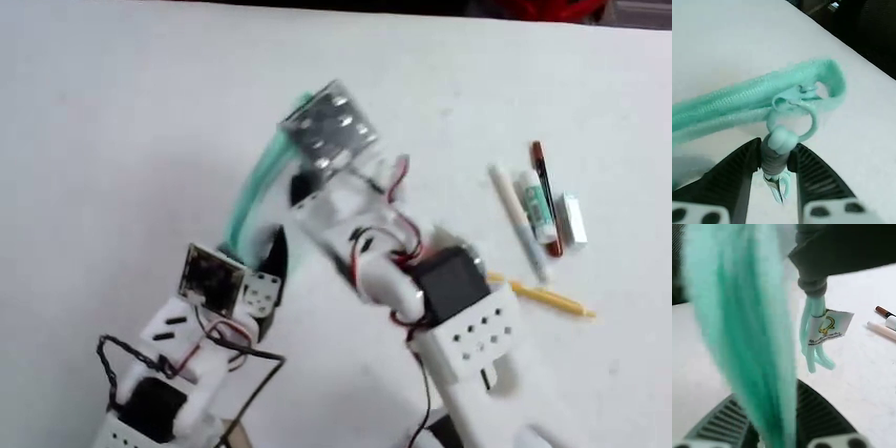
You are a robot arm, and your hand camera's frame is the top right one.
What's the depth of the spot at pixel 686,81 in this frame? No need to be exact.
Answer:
~14 in
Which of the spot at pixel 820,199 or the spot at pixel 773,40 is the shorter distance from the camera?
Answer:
the spot at pixel 820,199
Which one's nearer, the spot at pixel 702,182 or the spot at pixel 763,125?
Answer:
the spot at pixel 702,182
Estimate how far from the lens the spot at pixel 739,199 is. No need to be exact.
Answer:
~3 in
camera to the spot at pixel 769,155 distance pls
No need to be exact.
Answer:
~5 in
